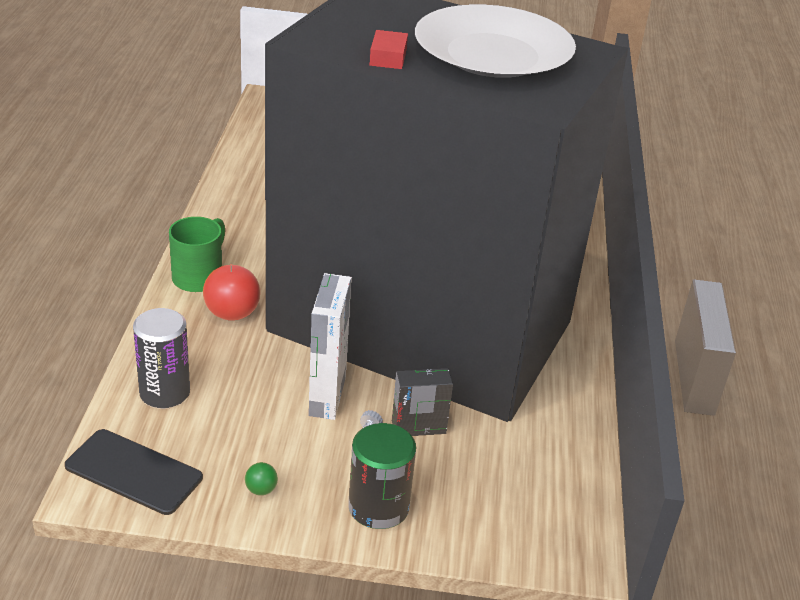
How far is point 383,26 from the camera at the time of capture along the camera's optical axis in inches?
54.96

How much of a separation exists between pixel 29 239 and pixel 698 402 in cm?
185.7

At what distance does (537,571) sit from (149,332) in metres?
0.553

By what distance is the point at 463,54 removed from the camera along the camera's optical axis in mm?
1340

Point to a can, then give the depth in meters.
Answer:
(381,475), 1.263 meters

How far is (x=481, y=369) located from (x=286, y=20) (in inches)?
37.38

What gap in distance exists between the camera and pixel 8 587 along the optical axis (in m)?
2.203

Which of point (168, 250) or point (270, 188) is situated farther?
point (168, 250)

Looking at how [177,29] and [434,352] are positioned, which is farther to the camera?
[177,29]

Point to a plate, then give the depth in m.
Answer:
(495, 40), 1.378 m

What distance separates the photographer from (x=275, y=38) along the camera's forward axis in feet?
4.413

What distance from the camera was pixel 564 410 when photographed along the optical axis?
1512mm

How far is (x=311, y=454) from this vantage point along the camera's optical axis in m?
1.413

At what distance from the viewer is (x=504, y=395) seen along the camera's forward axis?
1462mm

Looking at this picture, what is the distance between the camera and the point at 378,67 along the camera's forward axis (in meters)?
1.305

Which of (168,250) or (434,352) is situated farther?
(168,250)

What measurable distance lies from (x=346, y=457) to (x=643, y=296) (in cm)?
43.0

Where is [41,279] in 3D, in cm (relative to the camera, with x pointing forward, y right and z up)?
(298.5, -95.8, 5.5)

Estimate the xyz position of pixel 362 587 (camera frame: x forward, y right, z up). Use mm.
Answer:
(2265, -76, -583)
